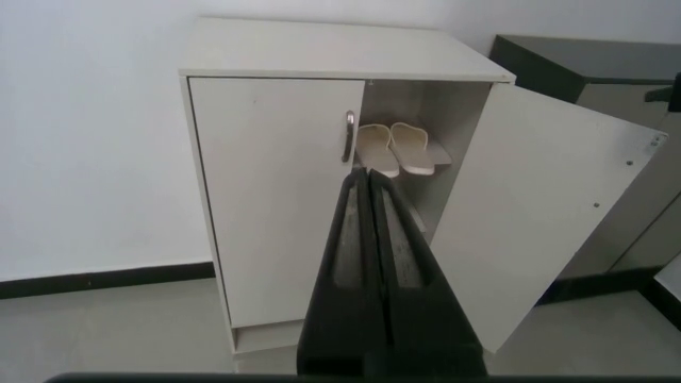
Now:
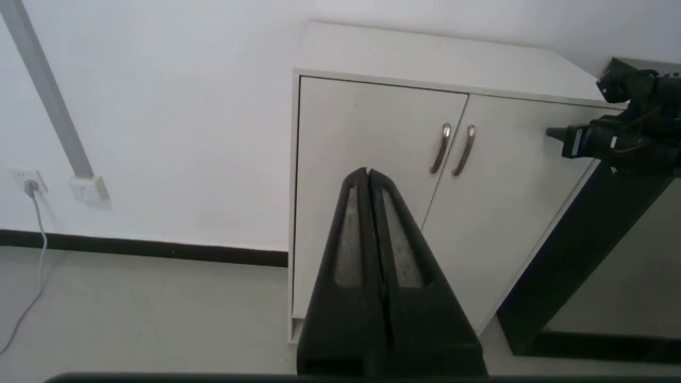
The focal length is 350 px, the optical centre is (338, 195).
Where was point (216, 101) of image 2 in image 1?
[109, 112]
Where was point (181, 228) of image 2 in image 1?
[94, 254]
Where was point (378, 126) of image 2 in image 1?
[281, 121]
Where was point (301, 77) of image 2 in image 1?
[189, 78]
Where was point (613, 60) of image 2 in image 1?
[497, 37]
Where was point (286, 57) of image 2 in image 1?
[181, 58]
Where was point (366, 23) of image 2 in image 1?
[261, 16]
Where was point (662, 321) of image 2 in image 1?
[566, 265]
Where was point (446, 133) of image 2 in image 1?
[350, 120]
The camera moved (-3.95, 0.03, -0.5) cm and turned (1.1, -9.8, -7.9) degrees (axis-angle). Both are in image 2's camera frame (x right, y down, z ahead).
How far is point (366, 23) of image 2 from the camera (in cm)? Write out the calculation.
Match in image 1: (261, 16)
Lens distortion: small
Corrected for the turn = (261, 16) rotated by (-1.1, 9.8, 7.9) degrees = (346, 23)
Disparity in x = 346 - 366 = -20 px
Pixels from centre = 346 - 338 = 8 px
Depth = (focal length * move right - pixels from centre * move ahead) / disparity = (350 * (-3.95) - 8 * (-0.5)) / (-20) = (-1382.5 - (-4)) / (-20) = -1378.5 / (-20) = 68.9 cm
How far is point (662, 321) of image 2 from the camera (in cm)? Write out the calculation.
Match in image 1: (566, 265)
Lens distortion: small
Corrected for the turn = (566, 265) rotated by (-1.1, 9.8, 7.9) degrees = (649, 322)
Disparity in x = 649 - 662 = -13 px
Pixels from centre = 649 - 338 = 311 px
Depth = (focal length * move right - pixels from centre * move ahead) / disparity = (350 * (-3.95) - 311 * (-0.5)) / (-13) = (-1382.5 - (-155.5)) / (-13) = -1227 / (-13) = 94.4 cm
